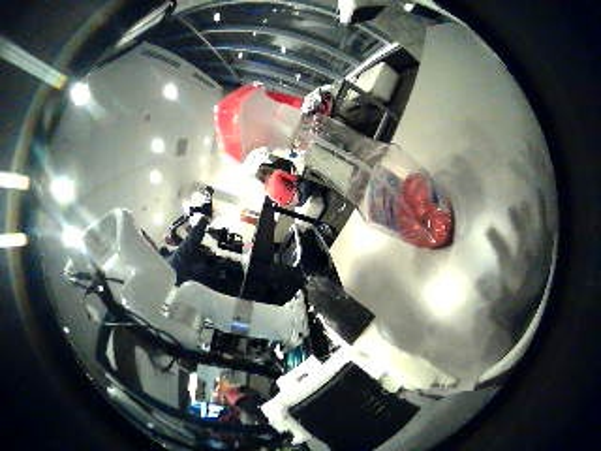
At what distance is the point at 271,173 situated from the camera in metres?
1.863

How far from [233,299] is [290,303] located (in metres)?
0.158

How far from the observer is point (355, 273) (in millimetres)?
282

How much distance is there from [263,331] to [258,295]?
1.032 ft

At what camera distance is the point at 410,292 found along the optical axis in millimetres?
160

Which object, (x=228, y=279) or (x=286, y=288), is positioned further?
(x=228, y=279)

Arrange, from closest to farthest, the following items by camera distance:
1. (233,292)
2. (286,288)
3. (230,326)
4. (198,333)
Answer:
(198,333), (230,326), (286,288), (233,292)

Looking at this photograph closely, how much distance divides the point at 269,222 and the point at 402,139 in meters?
0.827

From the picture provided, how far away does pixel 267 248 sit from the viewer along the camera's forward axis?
68.3 cm

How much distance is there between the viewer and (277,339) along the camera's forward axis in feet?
0.976

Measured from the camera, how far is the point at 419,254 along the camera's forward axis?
16.8 cm

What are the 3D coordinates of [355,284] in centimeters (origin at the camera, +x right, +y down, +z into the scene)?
(11.9, 13.0, 27.0)

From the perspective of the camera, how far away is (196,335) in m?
0.198

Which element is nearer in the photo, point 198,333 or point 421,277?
point 421,277

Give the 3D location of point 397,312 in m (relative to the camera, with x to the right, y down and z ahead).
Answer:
(0.150, 0.138, 0.165)

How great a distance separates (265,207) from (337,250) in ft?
2.741

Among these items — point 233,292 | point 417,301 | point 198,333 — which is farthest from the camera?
point 233,292

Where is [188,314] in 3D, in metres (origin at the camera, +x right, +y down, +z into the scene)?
(-0.236, 0.199, 0.218)

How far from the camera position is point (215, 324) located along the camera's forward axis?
0.265m

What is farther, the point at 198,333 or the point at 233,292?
the point at 233,292

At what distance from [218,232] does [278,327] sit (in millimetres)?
997

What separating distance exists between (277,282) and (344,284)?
348mm

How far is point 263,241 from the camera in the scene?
720 millimetres
